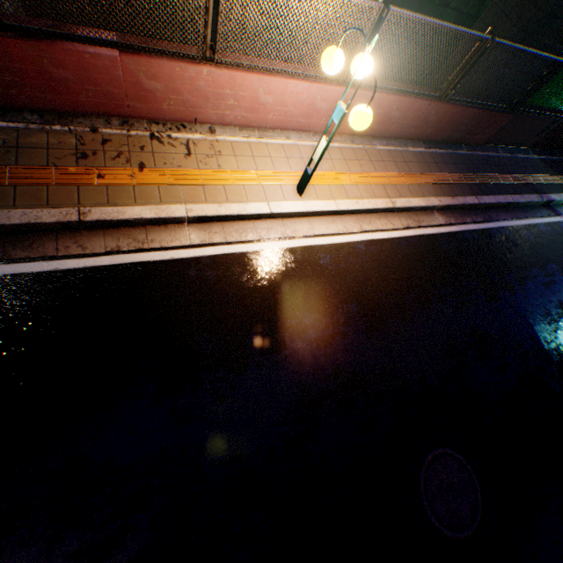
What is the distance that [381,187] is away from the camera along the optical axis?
19.7ft

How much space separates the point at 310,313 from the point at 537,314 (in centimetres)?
545

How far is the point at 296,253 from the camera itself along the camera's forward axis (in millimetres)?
4883

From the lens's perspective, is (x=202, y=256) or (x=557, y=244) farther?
(x=557, y=244)

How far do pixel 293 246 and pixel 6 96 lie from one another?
4606mm

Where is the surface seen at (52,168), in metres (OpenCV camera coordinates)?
(-3.22, -1.59, 3.95)

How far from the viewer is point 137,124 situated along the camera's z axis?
15.4 feet

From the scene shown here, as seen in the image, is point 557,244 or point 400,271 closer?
point 400,271

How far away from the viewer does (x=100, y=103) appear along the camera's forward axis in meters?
4.34

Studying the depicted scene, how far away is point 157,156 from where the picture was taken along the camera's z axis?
4586 millimetres

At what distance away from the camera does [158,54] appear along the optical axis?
12.9ft

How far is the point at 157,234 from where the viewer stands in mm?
4230

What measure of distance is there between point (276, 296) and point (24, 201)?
3.58m

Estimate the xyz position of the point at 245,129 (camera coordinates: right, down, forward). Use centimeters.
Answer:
(-69, -293, 543)

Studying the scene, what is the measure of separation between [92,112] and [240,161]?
7.78ft

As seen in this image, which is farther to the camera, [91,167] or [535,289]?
[535,289]

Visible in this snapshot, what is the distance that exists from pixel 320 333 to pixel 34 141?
5.04 meters

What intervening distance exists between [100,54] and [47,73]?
778 millimetres

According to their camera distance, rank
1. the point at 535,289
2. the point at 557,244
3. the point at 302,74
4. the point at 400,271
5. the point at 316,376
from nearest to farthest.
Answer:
the point at 316,376 < the point at 302,74 < the point at 400,271 < the point at 535,289 < the point at 557,244

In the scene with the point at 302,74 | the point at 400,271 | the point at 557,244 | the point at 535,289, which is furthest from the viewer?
the point at 557,244

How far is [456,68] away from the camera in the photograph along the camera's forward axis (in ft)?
18.7

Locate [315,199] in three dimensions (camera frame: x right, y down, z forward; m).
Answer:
(0.63, -1.54, 5.27)

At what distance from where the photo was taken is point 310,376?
4.06 meters
